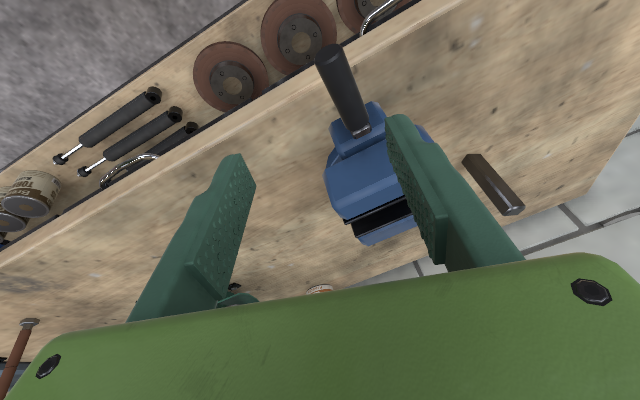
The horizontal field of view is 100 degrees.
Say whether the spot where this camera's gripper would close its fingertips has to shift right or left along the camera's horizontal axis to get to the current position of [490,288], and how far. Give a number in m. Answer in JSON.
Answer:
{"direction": "right", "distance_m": 0.029}

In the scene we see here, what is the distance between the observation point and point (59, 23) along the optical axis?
0.89 m

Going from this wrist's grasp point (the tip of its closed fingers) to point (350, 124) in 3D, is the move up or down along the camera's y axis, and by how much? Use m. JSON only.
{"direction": "up", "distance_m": 0.037}

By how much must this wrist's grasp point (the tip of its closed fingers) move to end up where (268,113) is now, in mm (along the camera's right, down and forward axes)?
(-58, -75, 174)

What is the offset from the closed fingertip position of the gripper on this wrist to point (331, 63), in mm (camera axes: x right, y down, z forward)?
(10, -65, 38)

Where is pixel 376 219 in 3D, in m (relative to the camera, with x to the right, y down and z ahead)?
(0.064, 0.022, 0.306)

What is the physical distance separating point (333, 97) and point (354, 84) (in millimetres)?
18

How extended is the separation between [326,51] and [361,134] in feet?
0.24

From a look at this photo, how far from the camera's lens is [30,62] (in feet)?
3.11

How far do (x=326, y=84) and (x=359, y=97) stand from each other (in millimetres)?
30

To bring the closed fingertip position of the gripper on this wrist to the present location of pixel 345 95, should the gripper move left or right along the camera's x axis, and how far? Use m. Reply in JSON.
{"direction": "right", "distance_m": 0.022}

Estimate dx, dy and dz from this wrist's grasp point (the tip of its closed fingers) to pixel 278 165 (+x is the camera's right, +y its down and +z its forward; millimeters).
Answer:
(-57, -22, 241)

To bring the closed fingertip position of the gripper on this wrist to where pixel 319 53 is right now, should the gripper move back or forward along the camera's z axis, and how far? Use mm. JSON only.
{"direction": "forward", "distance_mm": 47}

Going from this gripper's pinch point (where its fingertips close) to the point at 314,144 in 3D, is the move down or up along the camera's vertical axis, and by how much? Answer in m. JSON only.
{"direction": "up", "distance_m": 0.049}

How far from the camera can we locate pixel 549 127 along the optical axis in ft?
1.49

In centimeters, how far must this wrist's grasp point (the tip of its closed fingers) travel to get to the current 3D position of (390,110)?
24.7

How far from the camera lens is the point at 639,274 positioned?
1.922 ft

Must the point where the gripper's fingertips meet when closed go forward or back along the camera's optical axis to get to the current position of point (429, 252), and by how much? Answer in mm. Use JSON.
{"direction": "back", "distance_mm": 57}

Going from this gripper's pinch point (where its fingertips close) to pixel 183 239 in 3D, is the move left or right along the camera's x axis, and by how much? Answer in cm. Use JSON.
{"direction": "left", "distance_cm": 4.4}

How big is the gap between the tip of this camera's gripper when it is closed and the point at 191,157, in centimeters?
25.6
